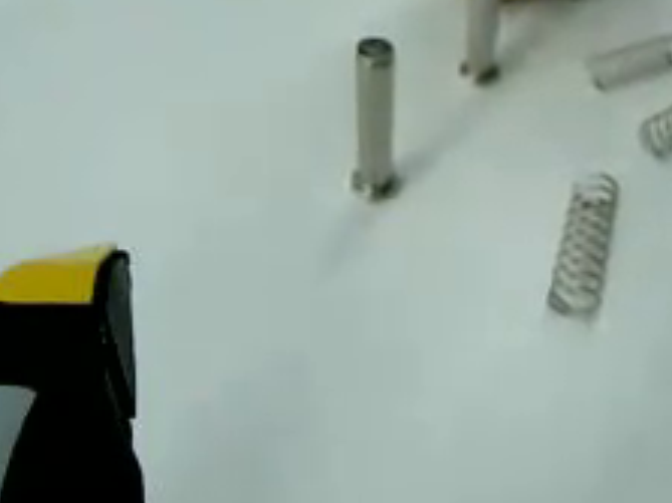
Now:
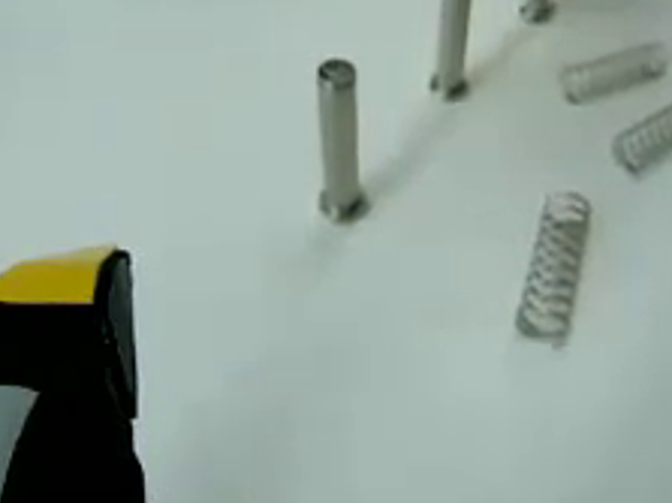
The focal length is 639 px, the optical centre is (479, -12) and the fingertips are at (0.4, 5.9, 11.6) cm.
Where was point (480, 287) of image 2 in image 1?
[510, 266]
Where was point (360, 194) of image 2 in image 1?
[392, 173]
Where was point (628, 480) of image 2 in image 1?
[654, 458]
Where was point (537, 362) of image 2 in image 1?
[565, 342]
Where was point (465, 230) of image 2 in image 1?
[493, 212]
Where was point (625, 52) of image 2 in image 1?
[648, 41]
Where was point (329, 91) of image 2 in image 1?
[367, 68]
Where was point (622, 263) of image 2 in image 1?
[648, 246]
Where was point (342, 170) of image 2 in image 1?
[376, 148]
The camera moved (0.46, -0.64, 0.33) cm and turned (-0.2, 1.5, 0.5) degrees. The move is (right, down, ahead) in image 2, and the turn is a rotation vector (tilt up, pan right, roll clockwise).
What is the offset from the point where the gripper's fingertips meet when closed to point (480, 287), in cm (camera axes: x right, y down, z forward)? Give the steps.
Same point in image 1: (510, 266)
Lens distortion: too large to triangulate
Depth by eye ≈ 18.3 cm
Right of the camera ≈ 0.0 cm
Down from the camera ≈ 9.3 cm
From the fingertips = (right, down, depth) - fingertips = (0.0, 9.3, 18.3) - (0.4, 5.9, 11.6) = (-0.4, 3.4, 6.7) cm
Is that point where the fingertips would close? no
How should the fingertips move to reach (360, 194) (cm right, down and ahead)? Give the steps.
Same point in image 1: (392, 173)
Lens distortion: too large to triangulate
Depth by eye ≈ 20.3 cm
Right of the camera ≈ -4.0 cm
Down from the camera ≈ 6.9 cm
From the fingertips = (right, down, depth) - fingertips = (-4.0, 6.9, 20.3) - (0.4, 5.9, 11.6) = (-4.4, 1.0, 8.7) cm
Is that point where the fingertips would close? no
